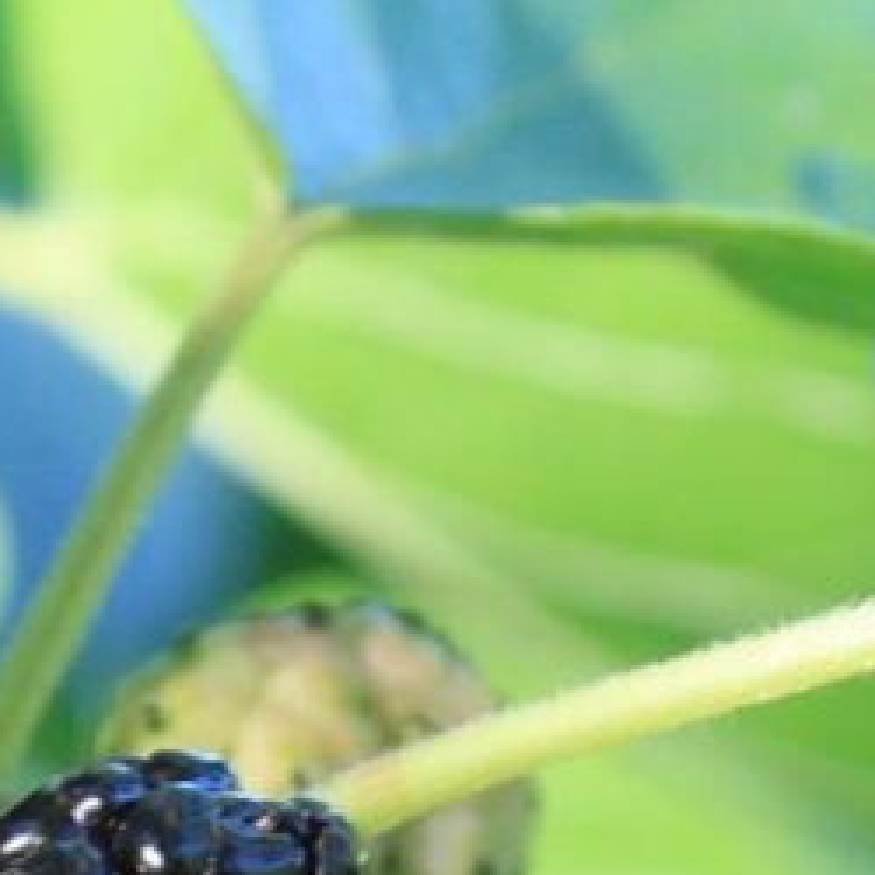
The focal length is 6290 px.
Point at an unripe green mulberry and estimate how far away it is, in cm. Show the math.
Position in the image: (334, 719)
Endpoints: (194, 635), (530, 852)
Size in the image = √((530 - 194)² + (852 - 635)²) = 400 px
True size ≈ 1.0 cm
Depth = focal length × true size / size in the image = 6290 × 1.0 / 400 = 15.7 cm
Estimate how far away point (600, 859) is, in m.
0.221
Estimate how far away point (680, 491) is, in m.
0.198
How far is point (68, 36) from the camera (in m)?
0.206
